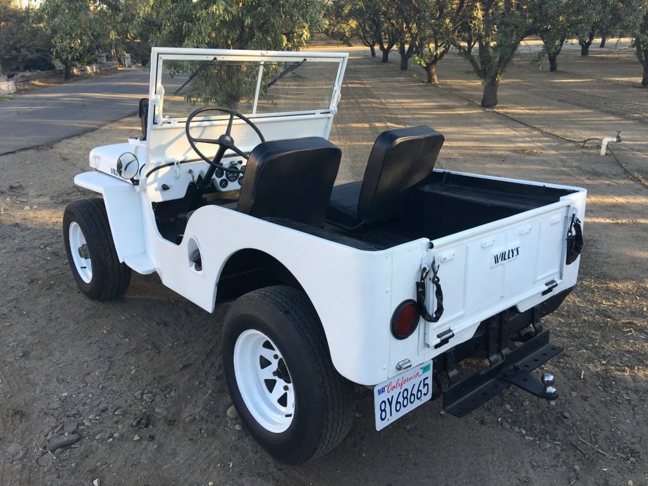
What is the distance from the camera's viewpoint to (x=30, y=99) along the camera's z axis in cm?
2066

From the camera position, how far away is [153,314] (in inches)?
160

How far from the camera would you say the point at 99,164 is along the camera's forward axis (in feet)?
14.1

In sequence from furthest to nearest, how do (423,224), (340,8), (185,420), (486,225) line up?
(340,8)
(423,224)
(185,420)
(486,225)

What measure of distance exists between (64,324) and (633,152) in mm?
9655

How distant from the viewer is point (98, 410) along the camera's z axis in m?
3.00

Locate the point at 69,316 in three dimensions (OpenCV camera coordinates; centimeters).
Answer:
(-194, 56, 405)

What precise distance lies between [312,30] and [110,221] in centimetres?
847

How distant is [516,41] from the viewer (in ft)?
46.1

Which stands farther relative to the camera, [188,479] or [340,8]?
[340,8]

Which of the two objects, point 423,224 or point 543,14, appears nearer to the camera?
point 423,224

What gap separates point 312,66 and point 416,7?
21.8m

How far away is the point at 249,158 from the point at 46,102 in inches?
768

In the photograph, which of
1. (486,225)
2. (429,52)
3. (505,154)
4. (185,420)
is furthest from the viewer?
(429,52)

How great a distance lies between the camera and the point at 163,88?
10.9ft

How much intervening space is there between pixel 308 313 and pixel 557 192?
1706 millimetres

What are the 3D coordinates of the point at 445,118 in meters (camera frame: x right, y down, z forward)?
(3.32, -3.39, 14.52)

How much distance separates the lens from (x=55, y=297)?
14.3ft

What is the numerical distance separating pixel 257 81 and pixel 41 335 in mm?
2384

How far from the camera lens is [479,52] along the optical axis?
16.0 m

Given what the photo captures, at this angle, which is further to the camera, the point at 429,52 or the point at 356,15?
the point at 356,15

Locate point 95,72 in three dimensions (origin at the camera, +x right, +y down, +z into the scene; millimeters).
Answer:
(-15228, -11384, 35531)

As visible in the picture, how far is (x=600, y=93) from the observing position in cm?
1884
